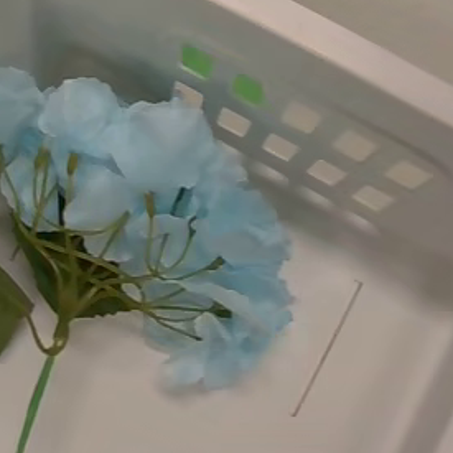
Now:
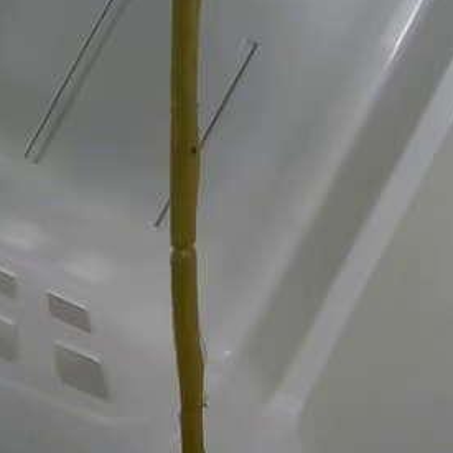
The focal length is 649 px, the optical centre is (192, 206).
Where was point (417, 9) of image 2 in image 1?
out of view
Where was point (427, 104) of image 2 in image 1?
out of view
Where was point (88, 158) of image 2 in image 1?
out of view
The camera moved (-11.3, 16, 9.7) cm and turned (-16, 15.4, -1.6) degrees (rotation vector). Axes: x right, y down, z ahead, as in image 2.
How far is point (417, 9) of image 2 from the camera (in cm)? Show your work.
Match in image 1: out of view, so can't triangulate
Estimated depth ≈ 24.9 cm
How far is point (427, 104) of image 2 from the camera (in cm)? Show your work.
Match in image 1: out of view, so can't triangulate
Estimated depth ≈ 22.5 cm
